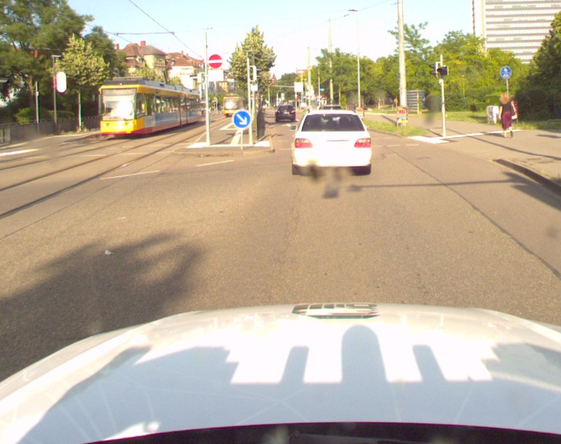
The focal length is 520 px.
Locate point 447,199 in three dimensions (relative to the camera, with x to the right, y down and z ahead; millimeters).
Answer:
(2673, -347, 8116)

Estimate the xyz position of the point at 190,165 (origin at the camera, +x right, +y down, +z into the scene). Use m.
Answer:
(-2.31, -1.53, 13.93)

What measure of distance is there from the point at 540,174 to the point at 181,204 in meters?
6.55

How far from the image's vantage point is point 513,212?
22.8 feet

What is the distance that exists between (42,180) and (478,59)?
7449 cm

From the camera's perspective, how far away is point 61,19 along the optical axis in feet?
162

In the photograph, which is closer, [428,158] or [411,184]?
[411,184]

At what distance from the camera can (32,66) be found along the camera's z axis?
50.2m

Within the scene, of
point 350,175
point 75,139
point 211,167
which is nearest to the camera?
point 350,175

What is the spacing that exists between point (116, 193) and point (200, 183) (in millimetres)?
1606

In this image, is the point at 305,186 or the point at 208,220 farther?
the point at 305,186

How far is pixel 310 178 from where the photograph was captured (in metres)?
10.8

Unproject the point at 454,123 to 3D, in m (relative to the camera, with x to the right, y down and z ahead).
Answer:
(9.67, -5.25, 27.36)

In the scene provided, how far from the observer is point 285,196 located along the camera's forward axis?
8800mm

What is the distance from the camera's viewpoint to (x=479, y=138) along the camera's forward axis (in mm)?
18550

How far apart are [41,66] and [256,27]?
28508 mm

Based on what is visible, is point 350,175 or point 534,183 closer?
point 534,183

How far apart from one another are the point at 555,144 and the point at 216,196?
1084 cm

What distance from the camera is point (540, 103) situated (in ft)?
91.4

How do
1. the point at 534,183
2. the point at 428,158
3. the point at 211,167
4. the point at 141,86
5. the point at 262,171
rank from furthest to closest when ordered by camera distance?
the point at 141,86 > the point at 428,158 > the point at 211,167 > the point at 262,171 > the point at 534,183

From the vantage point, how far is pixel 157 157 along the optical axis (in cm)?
1626

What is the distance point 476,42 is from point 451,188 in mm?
73881

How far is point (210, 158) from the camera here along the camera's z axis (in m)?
15.4
